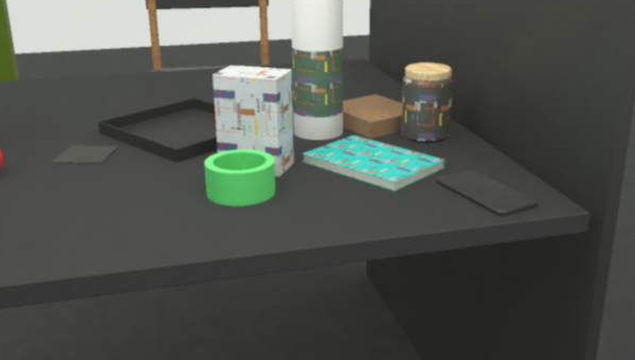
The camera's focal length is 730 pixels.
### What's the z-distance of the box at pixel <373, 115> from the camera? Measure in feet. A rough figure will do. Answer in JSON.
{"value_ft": 4}

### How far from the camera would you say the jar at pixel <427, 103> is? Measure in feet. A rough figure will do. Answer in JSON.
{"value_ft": 4}

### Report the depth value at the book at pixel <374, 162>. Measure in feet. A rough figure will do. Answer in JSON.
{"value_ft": 4}

